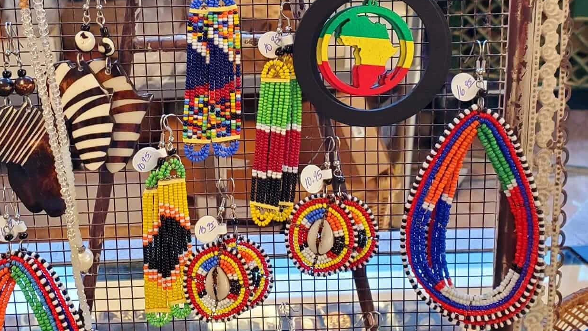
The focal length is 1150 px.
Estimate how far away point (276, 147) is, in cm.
51.6
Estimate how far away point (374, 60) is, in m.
0.496
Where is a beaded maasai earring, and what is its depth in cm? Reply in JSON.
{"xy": [439, 205], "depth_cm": 51.4}
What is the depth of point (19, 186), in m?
0.517
